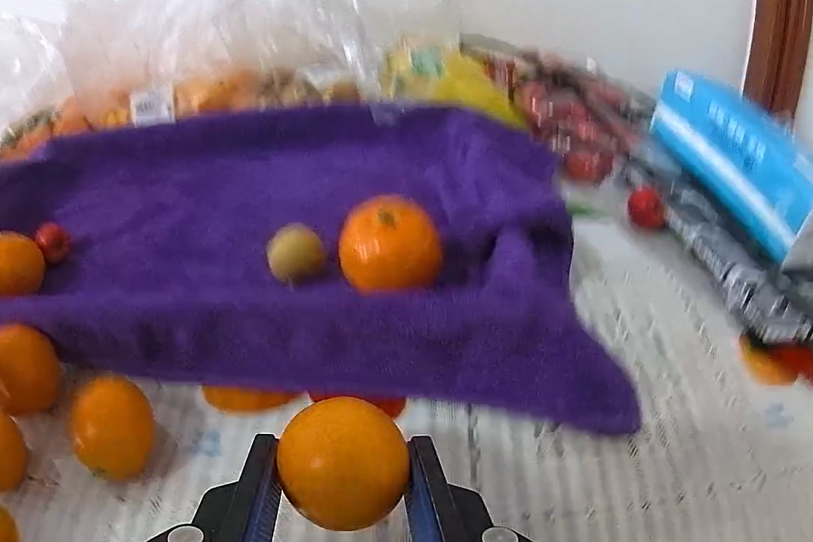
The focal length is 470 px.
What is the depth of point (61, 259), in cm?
24.5
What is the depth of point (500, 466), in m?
0.151
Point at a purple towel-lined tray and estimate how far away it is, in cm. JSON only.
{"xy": [219, 207], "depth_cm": 27.4}
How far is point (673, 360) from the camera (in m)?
0.172
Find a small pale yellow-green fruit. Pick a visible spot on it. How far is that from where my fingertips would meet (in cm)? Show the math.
Where the fingertips would meet: pixel (347, 459), depth: about 12.9 cm
Small pale yellow-green fruit: pixel (296, 253), depth: about 20.8 cm
Forward = object depth - fingertip depth = 20.8 - 12.9 = 7.9 cm
Right of the fingertips: about -2.2 cm
Down from the fingertips: about -7.0 cm
Straight-line distance = sqrt(forward^2 + right^2 + down^2) = sqrt(7.9^2 + (-2.2)^2 + (-7.0)^2) = 10.8 cm
